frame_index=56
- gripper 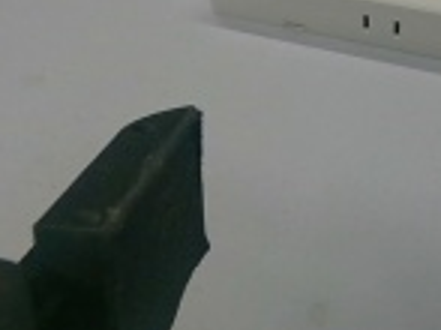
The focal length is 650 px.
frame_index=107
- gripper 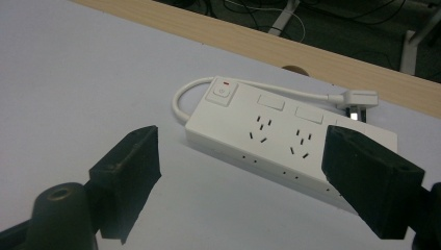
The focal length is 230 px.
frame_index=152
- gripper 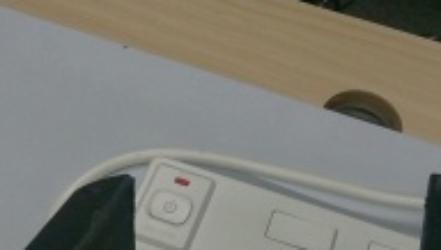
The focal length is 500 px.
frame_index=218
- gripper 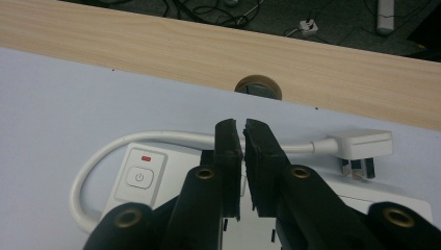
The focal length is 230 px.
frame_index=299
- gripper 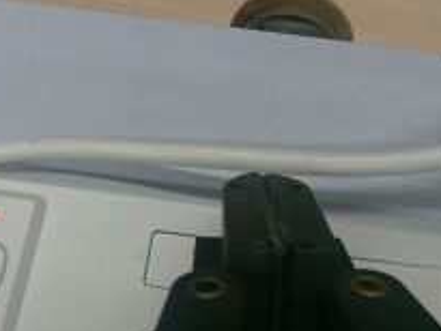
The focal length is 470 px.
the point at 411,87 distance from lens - 154 mm.
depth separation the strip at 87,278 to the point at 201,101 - 44 mm.
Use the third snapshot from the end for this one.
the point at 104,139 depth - 273 mm.
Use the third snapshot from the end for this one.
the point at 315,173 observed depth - 259 mm.
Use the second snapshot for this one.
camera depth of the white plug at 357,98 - 252 mm.
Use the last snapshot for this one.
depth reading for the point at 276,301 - 78 mm.
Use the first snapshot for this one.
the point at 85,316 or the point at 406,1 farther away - The point at 406,1.
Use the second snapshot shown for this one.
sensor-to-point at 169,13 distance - 434 mm.
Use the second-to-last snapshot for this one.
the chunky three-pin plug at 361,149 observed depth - 153 mm.
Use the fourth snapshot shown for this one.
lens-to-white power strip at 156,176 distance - 158 mm.
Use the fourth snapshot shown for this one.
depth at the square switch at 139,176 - 158 mm.
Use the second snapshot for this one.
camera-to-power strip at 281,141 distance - 233 mm.
